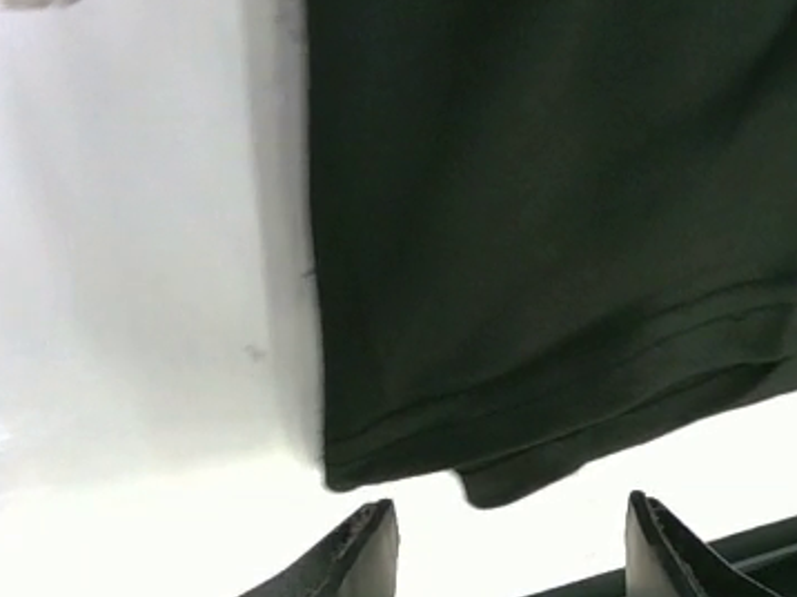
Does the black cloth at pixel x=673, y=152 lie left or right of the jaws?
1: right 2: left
1: right
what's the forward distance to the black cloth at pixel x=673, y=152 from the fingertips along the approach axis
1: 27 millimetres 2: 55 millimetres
2: 55 millimetres
